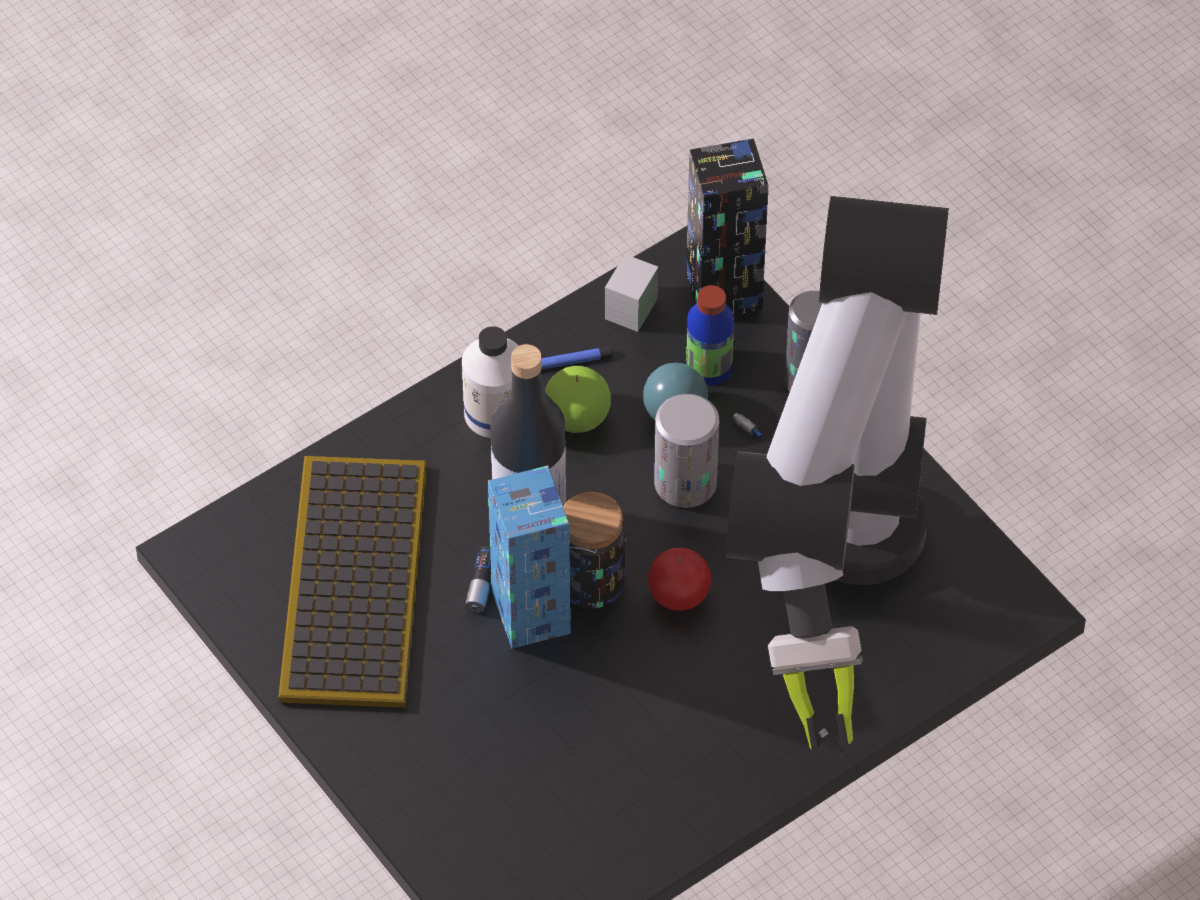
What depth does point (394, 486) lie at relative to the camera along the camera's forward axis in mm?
4584

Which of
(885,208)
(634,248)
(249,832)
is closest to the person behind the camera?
(885,208)

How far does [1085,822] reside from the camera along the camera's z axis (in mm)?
5332

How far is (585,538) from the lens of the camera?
14.491 ft

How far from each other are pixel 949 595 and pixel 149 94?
74.11 inches

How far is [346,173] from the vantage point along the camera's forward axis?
19.410ft

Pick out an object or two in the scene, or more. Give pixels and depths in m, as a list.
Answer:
- bottle [486,377]: 4.561 m
- jar [595,549]: 4.428 m

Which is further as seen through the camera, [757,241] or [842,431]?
[757,241]

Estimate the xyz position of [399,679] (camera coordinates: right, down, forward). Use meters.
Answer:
(-0.205, 0.235, 4.450)

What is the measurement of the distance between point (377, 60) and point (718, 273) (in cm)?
147.5

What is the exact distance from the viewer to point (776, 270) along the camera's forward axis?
5.821 meters

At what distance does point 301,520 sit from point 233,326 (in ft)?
4.067

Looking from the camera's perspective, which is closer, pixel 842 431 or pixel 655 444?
pixel 842 431

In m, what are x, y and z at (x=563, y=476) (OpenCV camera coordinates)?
(-0.038, 0.027, 4.479)

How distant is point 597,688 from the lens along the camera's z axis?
446.0 cm

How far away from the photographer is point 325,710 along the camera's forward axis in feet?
14.585

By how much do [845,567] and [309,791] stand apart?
1089mm

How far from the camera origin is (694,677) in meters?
4.468
